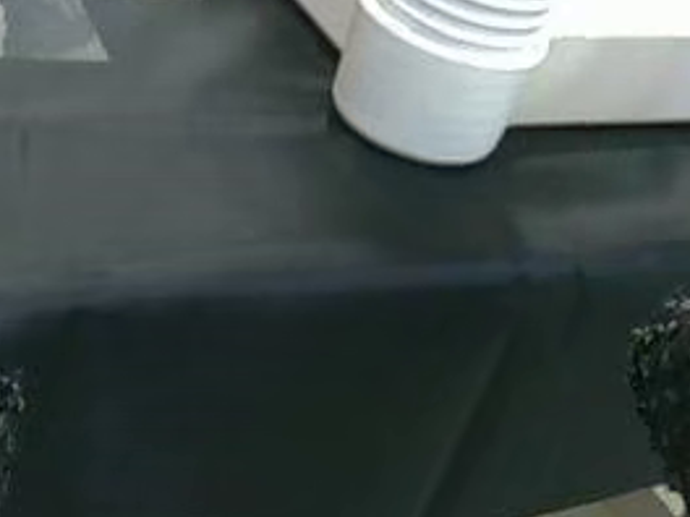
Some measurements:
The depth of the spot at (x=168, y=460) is 26 centimetres.
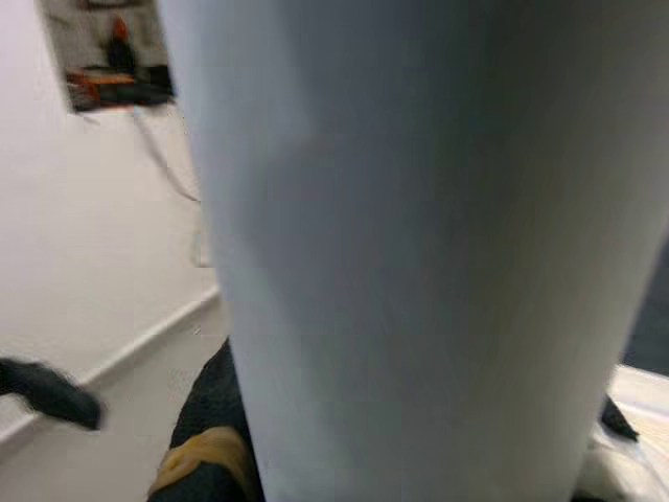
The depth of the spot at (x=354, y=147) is 4 centimetres.
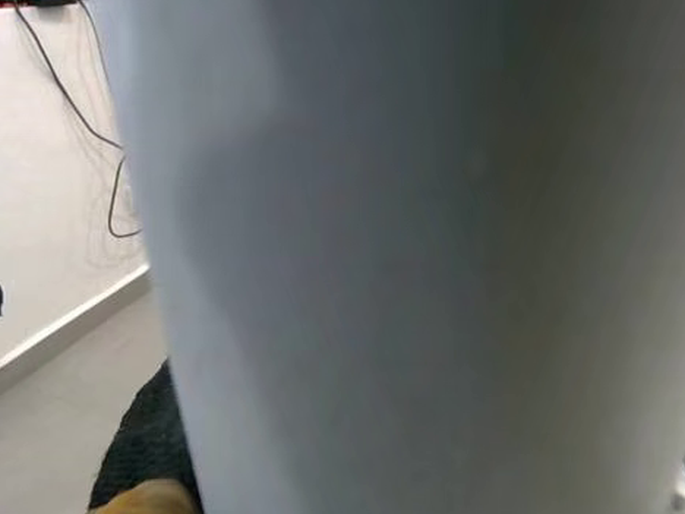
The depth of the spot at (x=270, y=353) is 6 centimetres.
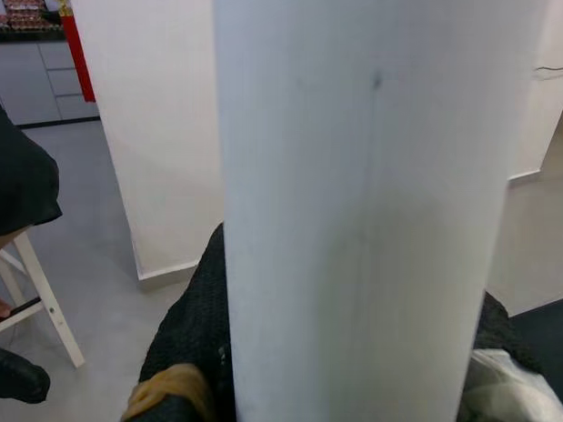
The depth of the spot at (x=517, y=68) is 5 centimetres.
